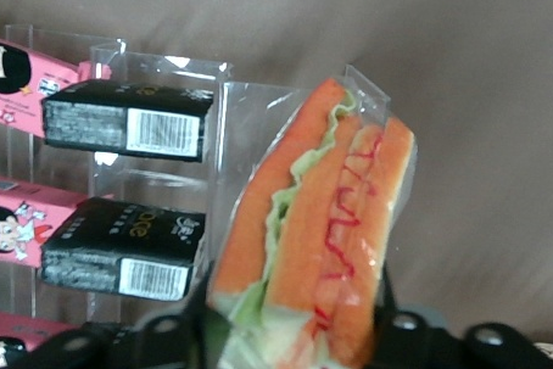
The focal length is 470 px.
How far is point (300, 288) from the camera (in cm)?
12.5
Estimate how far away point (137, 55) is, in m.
0.35
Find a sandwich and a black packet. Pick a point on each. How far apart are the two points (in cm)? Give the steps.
Sandwich: pixel (296, 275), depth ≈ 12.8 cm
Black packet: pixel (115, 247), depth ≈ 23.1 cm
Offset across the image ≈ 10.0 cm
Depth offset = 23.1 - 12.8 = 10.3 cm
Straight-line distance = sqrt(offset across the image^2 + depth offset^2) = sqrt(10.0^2 + 10.3^2) = 14.4 cm
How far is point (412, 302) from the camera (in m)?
0.40
